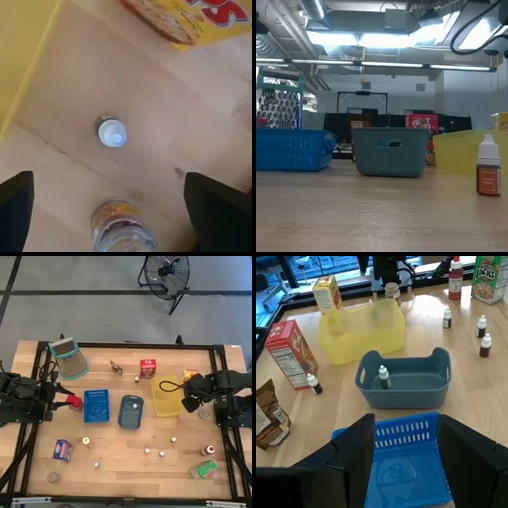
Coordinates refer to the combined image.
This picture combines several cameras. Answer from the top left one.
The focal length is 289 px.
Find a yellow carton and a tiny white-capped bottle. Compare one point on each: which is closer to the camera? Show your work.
Yellow carton: pixel (220, 5), depth ≈ 13.2 cm
Tiny white-capped bottle: pixel (111, 135), depth ≈ 17.7 cm
Compare the depths: 13.2 < 17.7
Closer to the camera: yellow carton
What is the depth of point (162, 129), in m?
0.222
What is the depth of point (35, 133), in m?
0.216
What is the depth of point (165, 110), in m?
0.220
